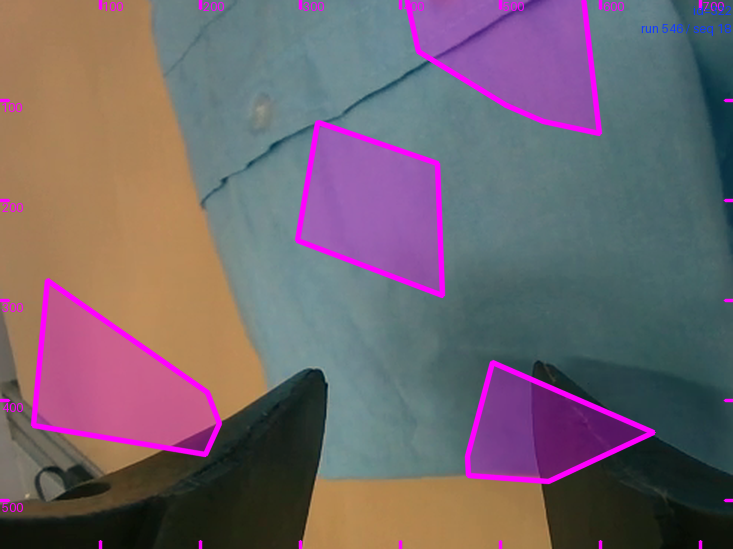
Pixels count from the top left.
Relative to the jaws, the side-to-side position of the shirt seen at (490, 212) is 1.7 cm right.
